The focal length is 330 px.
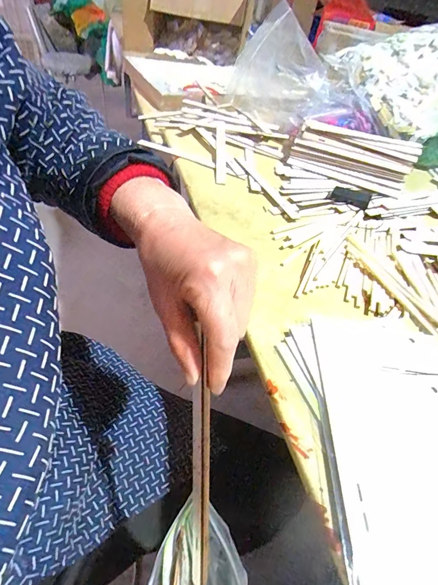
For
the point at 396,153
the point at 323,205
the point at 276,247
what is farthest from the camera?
the point at 396,153

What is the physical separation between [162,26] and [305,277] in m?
1.23

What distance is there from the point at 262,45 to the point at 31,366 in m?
0.70

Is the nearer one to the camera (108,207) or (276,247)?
(108,207)

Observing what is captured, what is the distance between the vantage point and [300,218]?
18.81 inches

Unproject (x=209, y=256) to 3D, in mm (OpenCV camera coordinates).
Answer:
(-6, -22, 210)

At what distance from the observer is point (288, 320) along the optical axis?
33.5cm

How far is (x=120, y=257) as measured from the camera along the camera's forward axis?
3.972 ft

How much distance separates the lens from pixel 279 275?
388 mm

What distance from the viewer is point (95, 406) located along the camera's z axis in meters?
0.40

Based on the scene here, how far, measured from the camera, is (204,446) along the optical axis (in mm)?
235

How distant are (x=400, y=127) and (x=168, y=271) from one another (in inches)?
23.87

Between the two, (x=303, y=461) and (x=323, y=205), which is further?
(x=323, y=205)

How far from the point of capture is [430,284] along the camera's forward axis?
390 millimetres

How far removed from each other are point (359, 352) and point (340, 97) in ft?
1.80

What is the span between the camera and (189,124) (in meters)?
0.64

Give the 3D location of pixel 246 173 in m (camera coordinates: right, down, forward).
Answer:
(0.046, -0.195, 0.549)

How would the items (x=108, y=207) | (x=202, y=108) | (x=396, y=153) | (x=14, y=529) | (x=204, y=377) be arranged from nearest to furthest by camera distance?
1. (x=14, y=529)
2. (x=204, y=377)
3. (x=108, y=207)
4. (x=396, y=153)
5. (x=202, y=108)

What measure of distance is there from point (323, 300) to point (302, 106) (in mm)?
528

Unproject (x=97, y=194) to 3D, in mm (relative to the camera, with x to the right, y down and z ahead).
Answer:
(-96, -78, 266)

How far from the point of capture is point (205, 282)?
0.20m

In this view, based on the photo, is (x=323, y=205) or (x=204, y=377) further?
(x=323, y=205)

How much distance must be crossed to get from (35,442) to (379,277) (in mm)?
378
